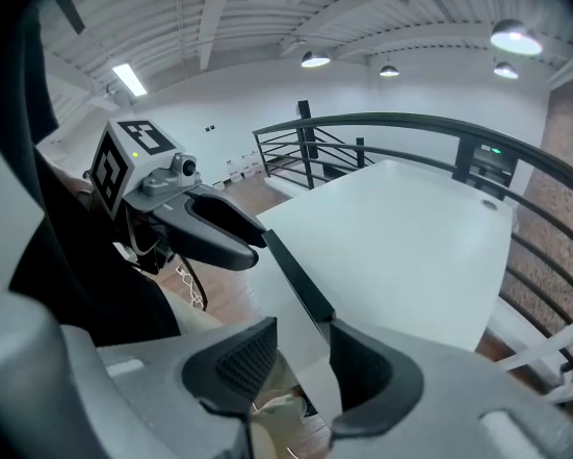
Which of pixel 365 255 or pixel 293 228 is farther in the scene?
pixel 293 228

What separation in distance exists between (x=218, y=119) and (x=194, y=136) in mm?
637

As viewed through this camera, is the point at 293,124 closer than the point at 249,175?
Yes

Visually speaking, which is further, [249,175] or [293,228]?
[249,175]

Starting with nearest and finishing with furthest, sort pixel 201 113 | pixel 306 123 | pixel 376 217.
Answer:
pixel 376 217
pixel 306 123
pixel 201 113

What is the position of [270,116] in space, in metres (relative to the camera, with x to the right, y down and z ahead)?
(-0.422, -2.716, 3.363)

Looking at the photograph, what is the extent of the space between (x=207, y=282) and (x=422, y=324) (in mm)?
1676

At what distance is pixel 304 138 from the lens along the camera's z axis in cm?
152.9

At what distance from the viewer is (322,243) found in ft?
1.129

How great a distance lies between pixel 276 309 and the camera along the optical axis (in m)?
0.252

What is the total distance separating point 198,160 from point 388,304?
13.299ft

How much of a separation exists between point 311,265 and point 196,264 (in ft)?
5.931

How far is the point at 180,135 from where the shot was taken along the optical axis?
2.817 m

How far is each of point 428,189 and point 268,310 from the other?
1.934 feet

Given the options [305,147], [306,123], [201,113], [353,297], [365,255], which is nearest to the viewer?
[353,297]

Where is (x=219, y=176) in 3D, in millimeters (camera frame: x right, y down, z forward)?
(-1574, -1251, 3535)

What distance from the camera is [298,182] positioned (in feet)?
6.989

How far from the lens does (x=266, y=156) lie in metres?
3.281

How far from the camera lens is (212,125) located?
3004mm

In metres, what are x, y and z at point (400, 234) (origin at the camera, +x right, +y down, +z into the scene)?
(0.254, 0.009, 0.297)

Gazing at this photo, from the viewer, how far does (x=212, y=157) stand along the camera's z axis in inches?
130.31

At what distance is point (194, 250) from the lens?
0.119 m

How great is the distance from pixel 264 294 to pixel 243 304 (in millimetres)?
1070
